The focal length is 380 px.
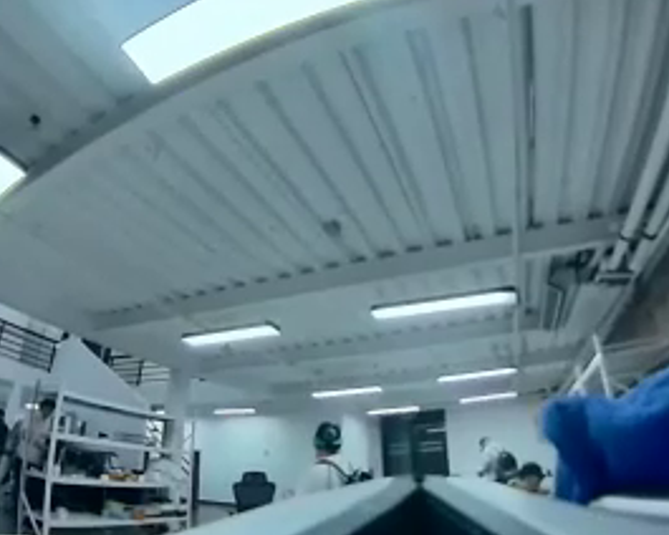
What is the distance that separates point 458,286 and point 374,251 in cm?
101.4

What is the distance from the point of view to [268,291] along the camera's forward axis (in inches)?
131.94

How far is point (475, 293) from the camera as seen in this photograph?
108.17 inches

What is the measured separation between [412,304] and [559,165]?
4.952 feet

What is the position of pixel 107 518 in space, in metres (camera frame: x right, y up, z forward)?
(-2.556, -2.630, 3.416)

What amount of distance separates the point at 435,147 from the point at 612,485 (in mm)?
2066

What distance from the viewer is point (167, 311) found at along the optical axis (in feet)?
12.50

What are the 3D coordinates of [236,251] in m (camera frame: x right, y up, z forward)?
(-0.777, 0.132, 3.000)

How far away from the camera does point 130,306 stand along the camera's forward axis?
4.04m

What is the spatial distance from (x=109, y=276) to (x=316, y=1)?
3.25 m

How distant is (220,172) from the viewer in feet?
7.27

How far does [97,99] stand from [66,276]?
7.842ft

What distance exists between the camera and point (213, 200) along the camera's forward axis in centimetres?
244.4

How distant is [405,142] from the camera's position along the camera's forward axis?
6.427 feet

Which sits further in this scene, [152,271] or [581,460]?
[152,271]

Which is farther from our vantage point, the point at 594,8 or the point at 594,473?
the point at 594,8

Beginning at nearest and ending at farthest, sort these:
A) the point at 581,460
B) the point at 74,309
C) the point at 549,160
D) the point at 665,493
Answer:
the point at 665,493, the point at 581,460, the point at 549,160, the point at 74,309

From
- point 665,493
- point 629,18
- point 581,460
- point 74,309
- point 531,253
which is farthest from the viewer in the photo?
point 74,309

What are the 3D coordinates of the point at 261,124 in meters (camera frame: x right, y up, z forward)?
(-0.382, 0.723, 1.891)

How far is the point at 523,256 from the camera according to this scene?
98.50 inches

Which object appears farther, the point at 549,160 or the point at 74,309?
the point at 74,309

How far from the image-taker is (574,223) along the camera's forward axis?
2.42 m

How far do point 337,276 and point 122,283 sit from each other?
213.0 centimetres
